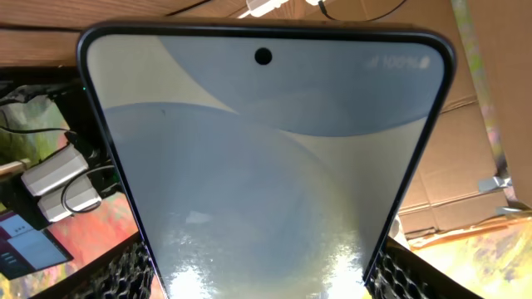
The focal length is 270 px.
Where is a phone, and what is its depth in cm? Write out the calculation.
Pixel: (267, 119)
Edges: (113, 159), (418, 159)
Size in pixels = 418 - 113 = 305 px
Actual size: about 7.6 cm
Distance = focal length * actual size / size in pixels = 270 * 7.6 / 305 = 6.7 cm
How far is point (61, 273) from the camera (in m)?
1.389
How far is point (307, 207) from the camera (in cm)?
7.5
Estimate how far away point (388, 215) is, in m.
0.075
